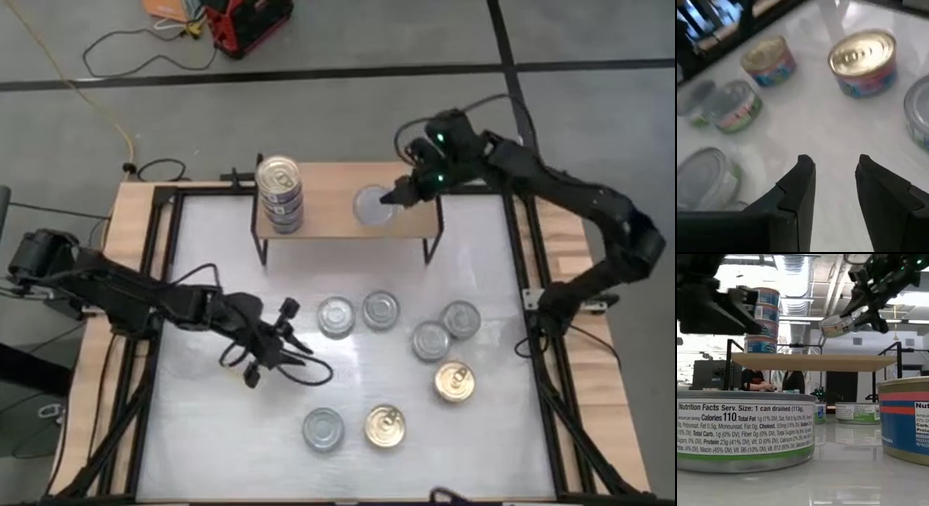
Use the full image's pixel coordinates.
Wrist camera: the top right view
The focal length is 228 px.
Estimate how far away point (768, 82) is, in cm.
37.5
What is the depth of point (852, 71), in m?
0.267
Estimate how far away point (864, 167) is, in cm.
9.1
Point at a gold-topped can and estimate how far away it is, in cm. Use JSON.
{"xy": [862, 59], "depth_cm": 27.2}
